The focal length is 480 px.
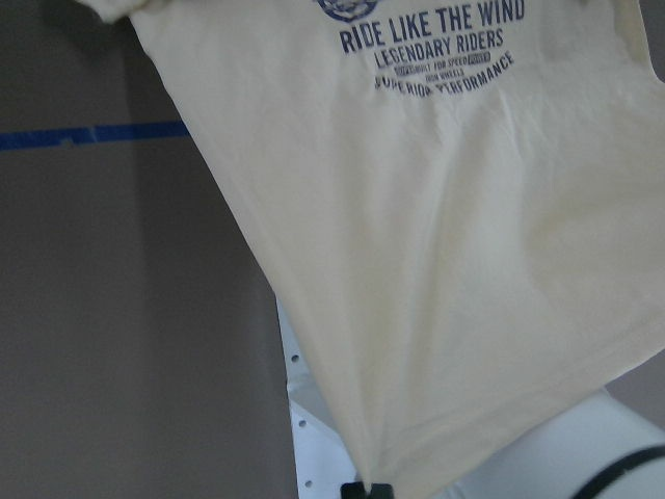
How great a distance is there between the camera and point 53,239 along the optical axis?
31.3cm

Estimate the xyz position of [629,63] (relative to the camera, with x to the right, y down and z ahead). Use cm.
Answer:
(24.0, -15.2, 38.9)

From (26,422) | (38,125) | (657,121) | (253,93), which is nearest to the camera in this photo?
(253,93)

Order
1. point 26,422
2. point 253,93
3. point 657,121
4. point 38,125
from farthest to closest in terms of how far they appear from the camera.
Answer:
point 657,121 > point 26,422 > point 38,125 > point 253,93

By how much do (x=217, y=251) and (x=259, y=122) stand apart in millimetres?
106

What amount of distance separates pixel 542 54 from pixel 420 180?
153 millimetres

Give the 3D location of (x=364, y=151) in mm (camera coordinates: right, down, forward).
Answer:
(19, -62, 297)

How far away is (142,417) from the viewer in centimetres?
35.1

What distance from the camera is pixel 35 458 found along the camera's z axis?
0.34 metres

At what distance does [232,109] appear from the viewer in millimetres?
275

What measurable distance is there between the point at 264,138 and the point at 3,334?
218 mm

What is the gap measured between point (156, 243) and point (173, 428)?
5.49 inches

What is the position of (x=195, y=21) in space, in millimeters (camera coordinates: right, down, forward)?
(-79, -134, 279)

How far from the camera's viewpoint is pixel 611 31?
388 millimetres

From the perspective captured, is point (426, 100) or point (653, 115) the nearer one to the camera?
point (426, 100)

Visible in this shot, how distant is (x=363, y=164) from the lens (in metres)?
0.29

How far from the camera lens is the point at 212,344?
0.35 meters

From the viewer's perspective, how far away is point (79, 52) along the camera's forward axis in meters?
0.30

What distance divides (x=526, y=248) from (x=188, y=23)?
0.25 metres

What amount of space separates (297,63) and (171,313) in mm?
189

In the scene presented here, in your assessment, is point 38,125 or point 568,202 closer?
point 38,125

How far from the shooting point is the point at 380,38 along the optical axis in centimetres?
31.8

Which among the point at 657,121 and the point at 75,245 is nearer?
the point at 75,245
